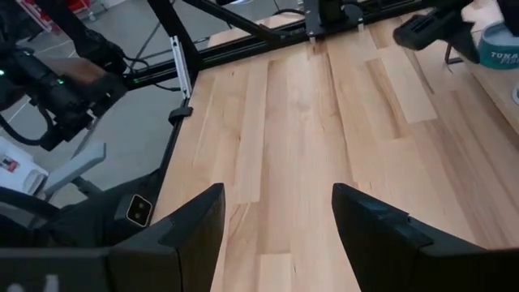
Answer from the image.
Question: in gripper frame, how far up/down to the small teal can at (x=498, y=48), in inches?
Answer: 2.2 up

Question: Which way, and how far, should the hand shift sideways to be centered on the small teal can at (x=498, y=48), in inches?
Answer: 11.8 right

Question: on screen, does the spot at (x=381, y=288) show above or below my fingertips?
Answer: below

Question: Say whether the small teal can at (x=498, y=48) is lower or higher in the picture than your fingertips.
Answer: higher

